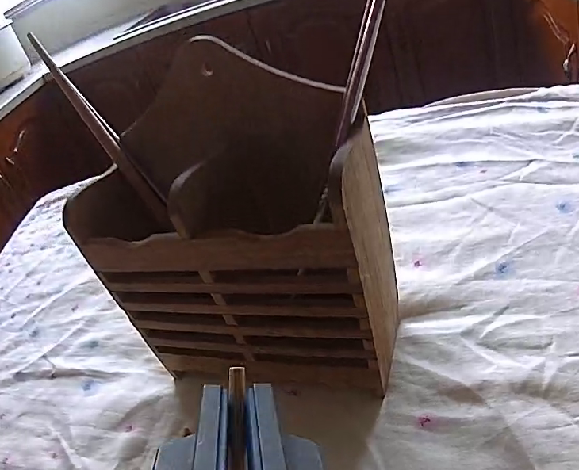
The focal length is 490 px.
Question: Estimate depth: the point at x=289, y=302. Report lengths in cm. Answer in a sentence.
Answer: The estimated depth of the point at x=289, y=302 from the camera is 22.5 centimeters.

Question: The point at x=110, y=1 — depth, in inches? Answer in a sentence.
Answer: The distance between the lens and the point at x=110, y=1 is 69.4 inches.

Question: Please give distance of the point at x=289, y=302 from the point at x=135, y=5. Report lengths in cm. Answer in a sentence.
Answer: As the crow flies, the point at x=289, y=302 to the point at x=135, y=5 is 191.6 centimeters.

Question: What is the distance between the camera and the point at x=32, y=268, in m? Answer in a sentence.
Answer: Measured from the camera, the point at x=32, y=268 is 0.477 meters away.

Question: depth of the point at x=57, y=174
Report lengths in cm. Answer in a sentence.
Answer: In this image, the depth of the point at x=57, y=174 is roughly 143.3 centimeters.

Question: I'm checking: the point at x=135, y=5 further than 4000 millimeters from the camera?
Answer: no

